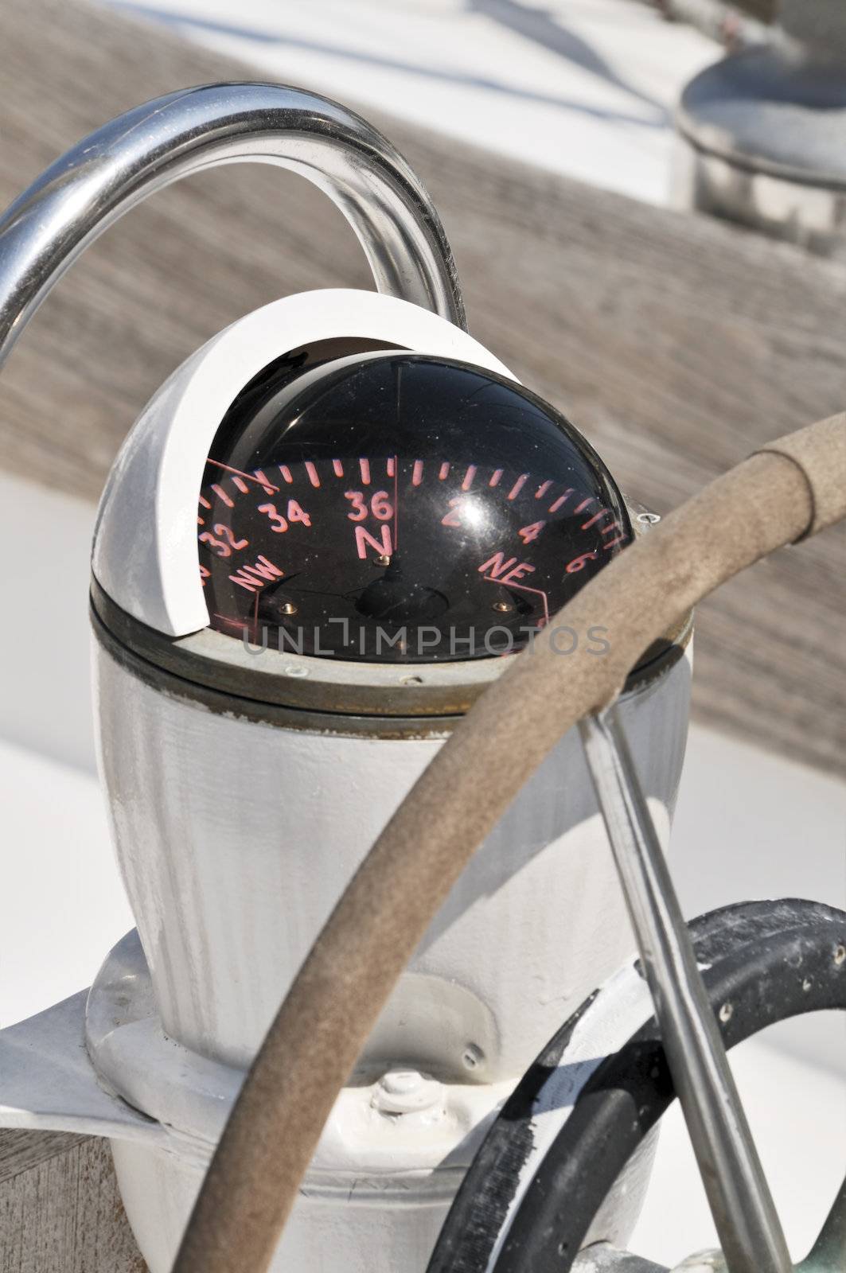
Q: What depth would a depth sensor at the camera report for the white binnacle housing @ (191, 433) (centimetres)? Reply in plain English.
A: 77.3 cm.
